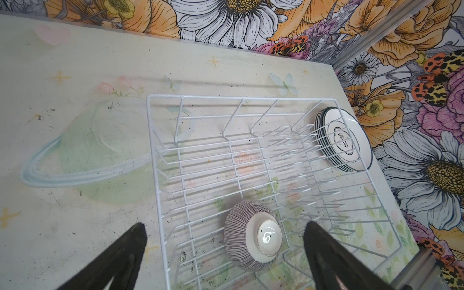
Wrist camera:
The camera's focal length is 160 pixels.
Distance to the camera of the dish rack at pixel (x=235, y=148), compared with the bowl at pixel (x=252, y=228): farther.
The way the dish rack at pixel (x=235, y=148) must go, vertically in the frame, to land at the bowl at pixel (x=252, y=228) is down.
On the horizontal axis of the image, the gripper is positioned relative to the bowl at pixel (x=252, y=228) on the left.
